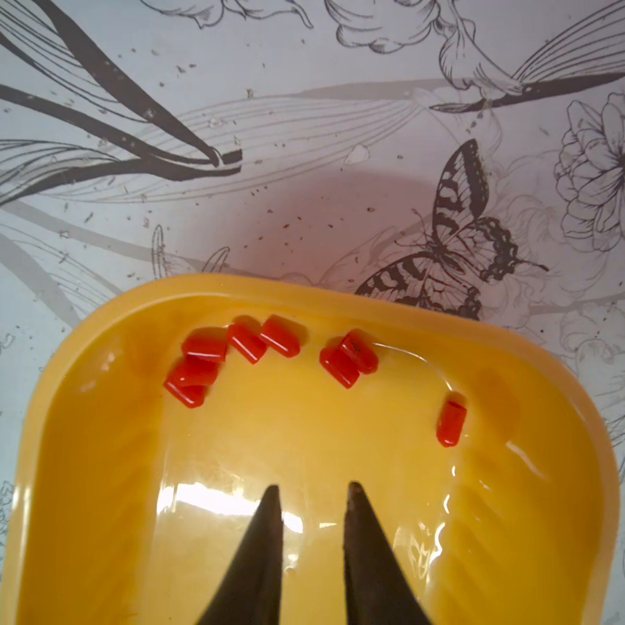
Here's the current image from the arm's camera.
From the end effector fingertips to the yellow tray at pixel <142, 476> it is 9.0 cm.
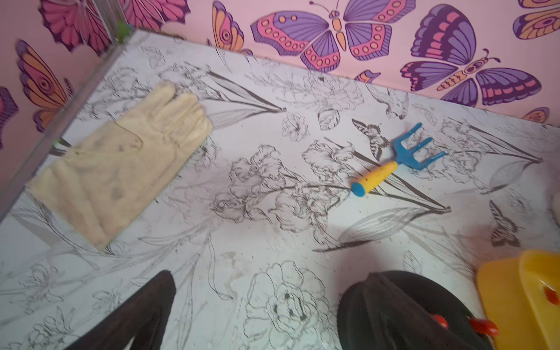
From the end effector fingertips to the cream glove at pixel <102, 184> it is 28.4 cm.
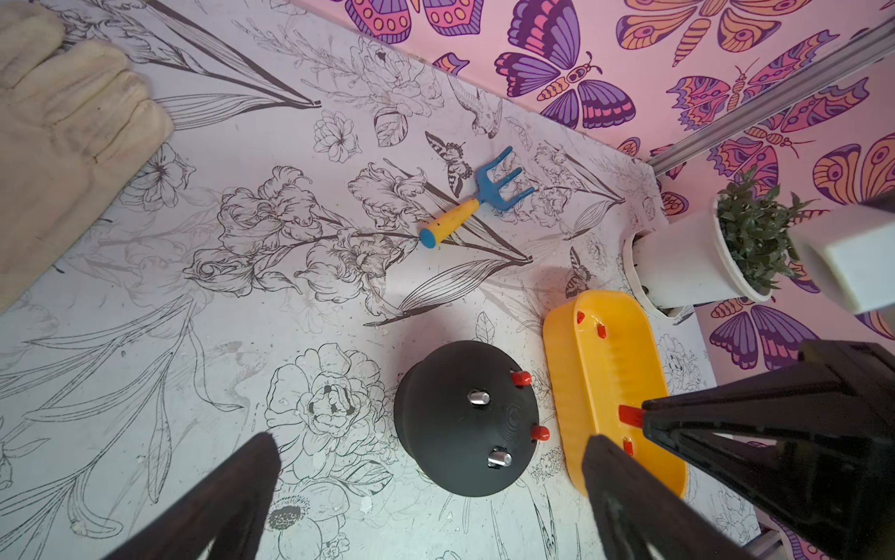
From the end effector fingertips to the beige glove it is 35.3 cm.
